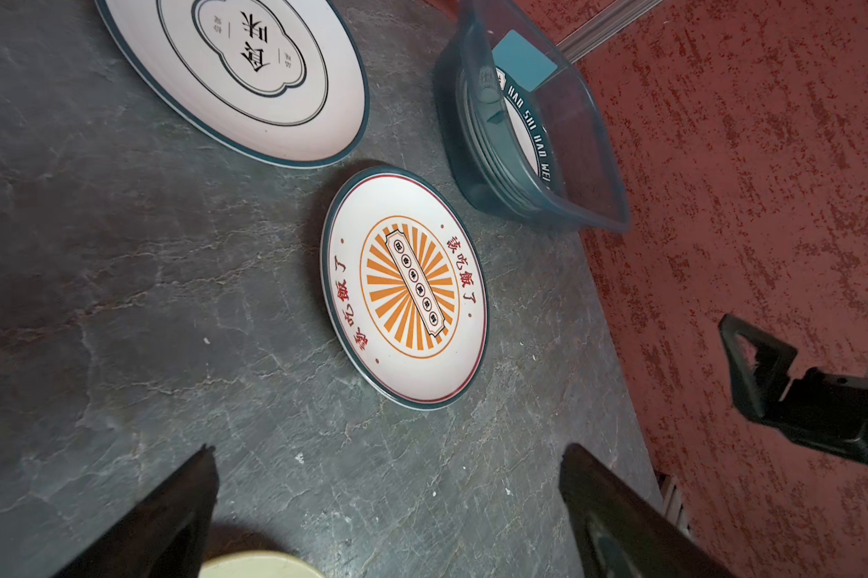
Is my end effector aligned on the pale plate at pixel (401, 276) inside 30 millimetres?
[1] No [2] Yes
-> 1
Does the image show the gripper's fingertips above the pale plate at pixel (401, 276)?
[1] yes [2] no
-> 2
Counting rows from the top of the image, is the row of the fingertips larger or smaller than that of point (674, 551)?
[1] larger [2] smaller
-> 2
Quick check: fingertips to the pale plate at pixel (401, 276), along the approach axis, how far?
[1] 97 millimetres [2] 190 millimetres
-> 2
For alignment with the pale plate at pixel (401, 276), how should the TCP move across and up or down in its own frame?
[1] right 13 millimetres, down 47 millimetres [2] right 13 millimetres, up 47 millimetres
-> 1
